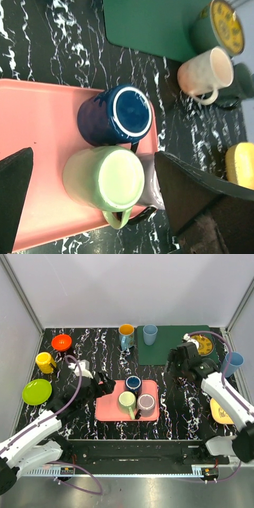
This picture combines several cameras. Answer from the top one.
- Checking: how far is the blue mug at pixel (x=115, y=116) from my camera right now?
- Roughly 27.0 centimetres.
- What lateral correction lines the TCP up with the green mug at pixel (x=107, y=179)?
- Around 1.4 centimetres to the right.
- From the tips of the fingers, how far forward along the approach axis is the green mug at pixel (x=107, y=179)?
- 3.0 centimetres ahead.
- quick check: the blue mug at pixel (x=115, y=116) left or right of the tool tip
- Hmm, right.
